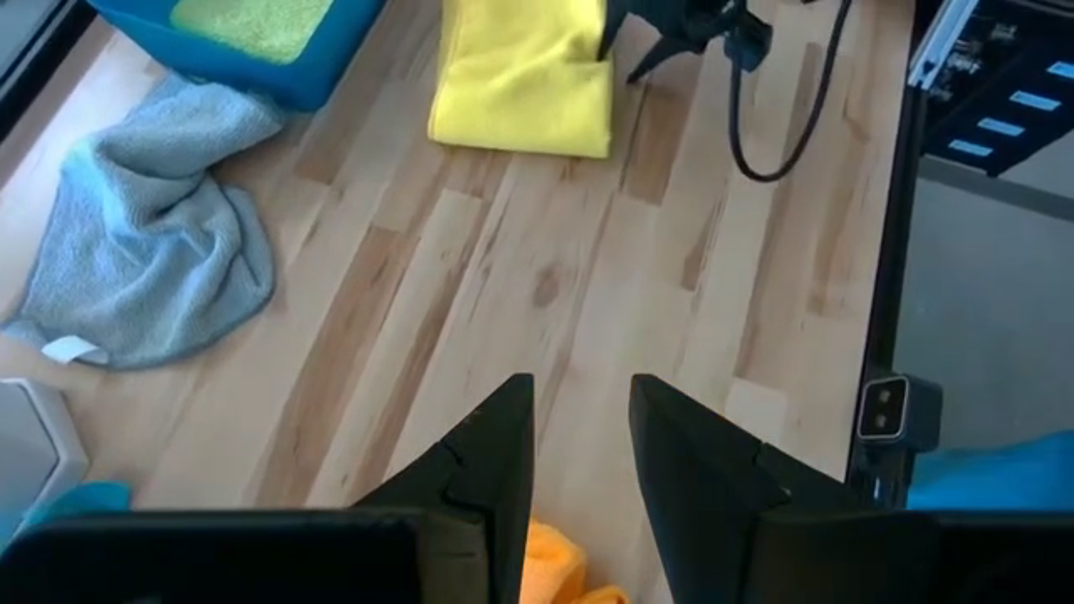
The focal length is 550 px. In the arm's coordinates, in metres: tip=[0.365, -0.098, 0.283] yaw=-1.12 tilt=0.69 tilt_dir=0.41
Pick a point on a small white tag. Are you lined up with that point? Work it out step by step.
Small white tag: pixel (69, 349)
Where the gripper would land if lowered straight down: (541, 471)
Error right in the image: about -0.338 m
Error up in the image: about 0.080 m
Image right, in the arm's axes = (cos(yaw), sin(yaw)) = (cos(-1.12), sin(-1.12)) = (0.436, -0.900)
Image up, in the arm's axes = (-sin(yaw), cos(yaw)) = (0.900, 0.436)
Move = error right * image right + error up * image up = -0.338 * (0.436, -0.900) + 0.080 * (0.900, 0.436) = (-0.075, 0.339) m
Target = tip + move = (0.365, -0.098) + (-0.075, 0.339) = (0.290, 0.241) m
Length of the move = sqrt((-0.075)^2 + 0.339^2) = 0.347 m
Lined up (within 0.02 m)? 0.347 >= 0.02, so no
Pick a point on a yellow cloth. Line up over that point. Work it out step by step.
Yellow cloth: pixel (524, 89)
Where the gripper would land if lowered straight down: (541, 471)
Error right in the image: about -0.016 m
Error up in the image: about 0.299 m
Image right, in the arm's axes = (cos(yaw), sin(yaw)) = (cos(-1.12), sin(-1.12)) = (0.436, -0.900)
Image up, in the arm's axes = (-sin(yaw), cos(yaw)) = (0.900, 0.436)
Move = error right * image right + error up * image up = -0.016 * (0.436, -0.900) + 0.299 * (0.900, 0.436) = (0.262, 0.145) m
Target = tip + move = (0.365, -0.098) + (0.262, 0.145) = (0.627, 0.047) m
Length of the move = sqrt(0.262^2 + 0.145^2) = 0.299 m
Lined up already (within 0.02 m)? 0.299 >= 0.02, so no
